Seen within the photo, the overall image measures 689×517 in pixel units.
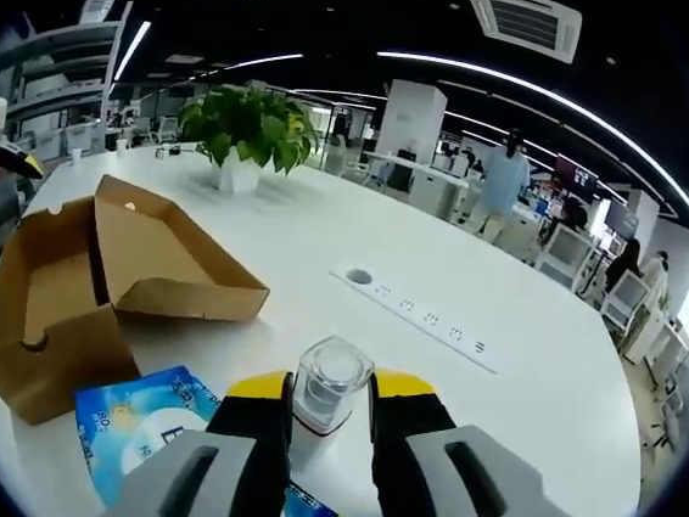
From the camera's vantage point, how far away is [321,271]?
38.9 centimetres

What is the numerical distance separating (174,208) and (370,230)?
0.42m

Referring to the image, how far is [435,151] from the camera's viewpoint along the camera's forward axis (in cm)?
513.3

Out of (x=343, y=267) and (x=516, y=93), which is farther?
(x=516, y=93)

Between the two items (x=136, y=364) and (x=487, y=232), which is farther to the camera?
(x=487, y=232)

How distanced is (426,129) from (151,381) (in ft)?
18.46

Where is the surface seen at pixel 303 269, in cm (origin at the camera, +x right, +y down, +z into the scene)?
(-6.1, 1.6, 38.2)

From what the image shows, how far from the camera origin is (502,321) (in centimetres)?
37.6

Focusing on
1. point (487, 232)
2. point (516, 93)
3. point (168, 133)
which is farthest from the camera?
point (168, 133)

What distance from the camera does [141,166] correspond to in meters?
0.74

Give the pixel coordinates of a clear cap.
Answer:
(331, 366)

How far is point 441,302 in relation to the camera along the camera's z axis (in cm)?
39.0

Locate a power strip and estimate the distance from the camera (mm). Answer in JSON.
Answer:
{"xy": [421, 315], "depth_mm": 349}

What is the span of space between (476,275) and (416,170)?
2667mm

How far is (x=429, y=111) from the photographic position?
4.50 m

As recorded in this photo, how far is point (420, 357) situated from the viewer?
0.28 metres

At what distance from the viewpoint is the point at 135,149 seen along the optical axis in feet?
3.49

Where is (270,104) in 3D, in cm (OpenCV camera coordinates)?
(-17.1, -37.2, 51.7)

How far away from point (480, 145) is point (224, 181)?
662.5 centimetres
